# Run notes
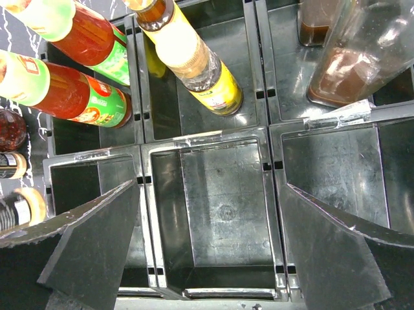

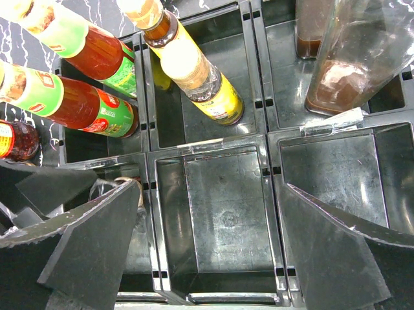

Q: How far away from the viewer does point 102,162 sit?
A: 27.2 centimeters
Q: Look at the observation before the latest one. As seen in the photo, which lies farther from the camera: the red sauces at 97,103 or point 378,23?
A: The red sauces at 97,103
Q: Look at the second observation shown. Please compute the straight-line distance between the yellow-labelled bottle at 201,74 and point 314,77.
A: 10.8 centimeters
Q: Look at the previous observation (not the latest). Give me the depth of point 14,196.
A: 23.1 centimeters
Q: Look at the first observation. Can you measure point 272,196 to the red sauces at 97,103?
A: 20.5 centimeters
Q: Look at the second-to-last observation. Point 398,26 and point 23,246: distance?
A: 19.8 centimeters
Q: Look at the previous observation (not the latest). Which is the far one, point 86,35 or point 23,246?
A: Point 86,35
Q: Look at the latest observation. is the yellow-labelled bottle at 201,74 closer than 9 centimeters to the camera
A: No
